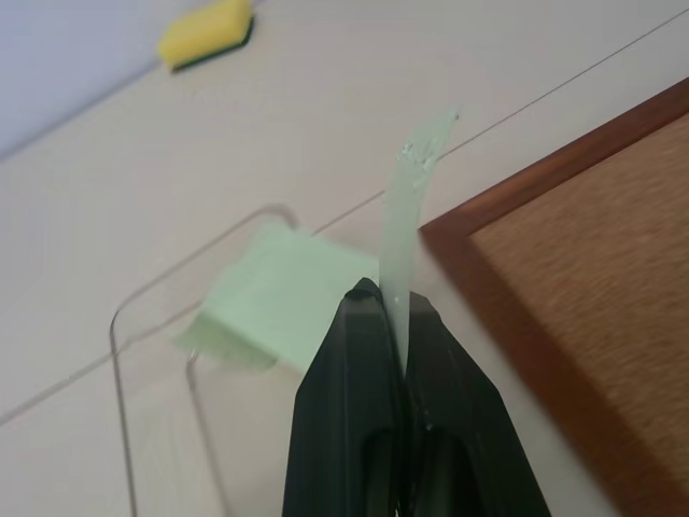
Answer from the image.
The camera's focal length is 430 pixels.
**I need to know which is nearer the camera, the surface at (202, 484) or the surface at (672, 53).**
The surface at (202, 484)

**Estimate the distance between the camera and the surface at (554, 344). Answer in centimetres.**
16.5cm

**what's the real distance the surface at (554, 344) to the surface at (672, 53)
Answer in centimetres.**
20.3cm

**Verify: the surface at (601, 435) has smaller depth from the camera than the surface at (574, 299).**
Yes

